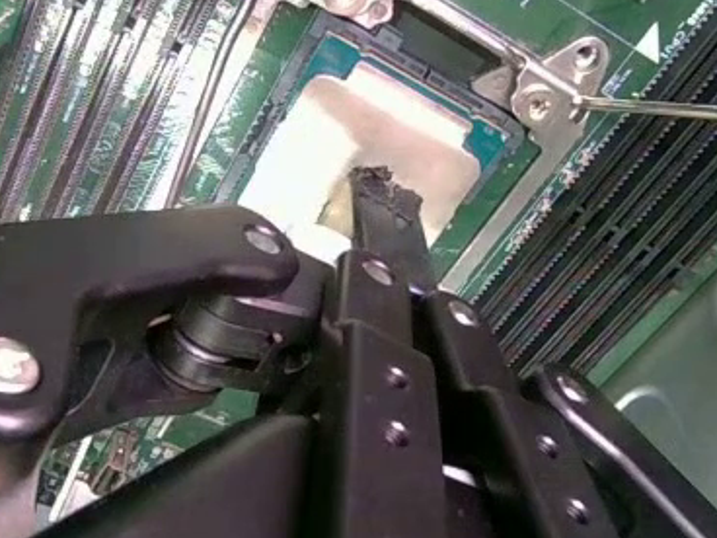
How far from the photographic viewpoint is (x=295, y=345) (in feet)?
0.377

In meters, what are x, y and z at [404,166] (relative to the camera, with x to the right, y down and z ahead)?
(0.010, -0.022, 0.167)

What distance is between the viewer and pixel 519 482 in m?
0.091

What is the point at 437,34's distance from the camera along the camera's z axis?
0.516 ft

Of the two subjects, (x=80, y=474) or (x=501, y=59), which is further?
(x=80, y=474)

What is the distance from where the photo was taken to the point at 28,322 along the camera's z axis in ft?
0.249

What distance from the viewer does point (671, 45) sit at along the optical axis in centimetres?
16.3

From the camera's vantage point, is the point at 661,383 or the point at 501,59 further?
the point at 661,383

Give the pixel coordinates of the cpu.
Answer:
[338, 131]

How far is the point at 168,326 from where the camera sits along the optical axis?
0.110m

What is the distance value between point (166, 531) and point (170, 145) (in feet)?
0.378

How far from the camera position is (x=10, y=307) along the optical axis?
7.6 cm

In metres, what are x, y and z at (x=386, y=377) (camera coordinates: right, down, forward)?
(0.003, 0.013, 0.095)

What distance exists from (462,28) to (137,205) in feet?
0.267

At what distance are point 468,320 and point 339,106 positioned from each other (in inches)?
2.14

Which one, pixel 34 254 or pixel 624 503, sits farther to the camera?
pixel 624 503

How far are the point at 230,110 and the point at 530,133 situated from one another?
0.213 ft

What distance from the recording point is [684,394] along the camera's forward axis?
19.1 cm
